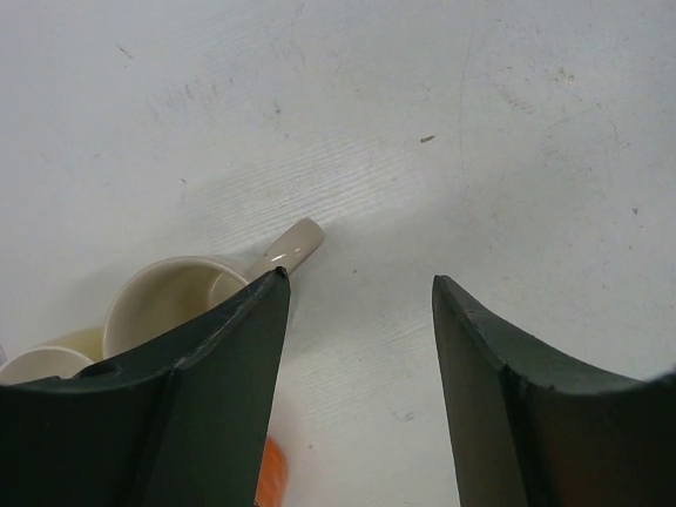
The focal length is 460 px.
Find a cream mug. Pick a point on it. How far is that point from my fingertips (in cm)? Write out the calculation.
Where the fingertips would meet: pixel (357, 283), depth ≈ 14.9 cm
Cream mug: pixel (173, 290), depth ≈ 28.2 cm
Forward = object depth - fingertip depth = 28.2 - 14.9 = 13.3 cm
Right of the fingertips ≈ -11.8 cm
Down from the fingertips ≈ 2.0 cm
Distance = √(forward² + right² + down²) = √(13.3² + (-11.8)² + 2.0²) = 17.9 cm
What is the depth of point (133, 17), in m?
0.370
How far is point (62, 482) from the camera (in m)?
0.050
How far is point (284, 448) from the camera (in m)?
0.383
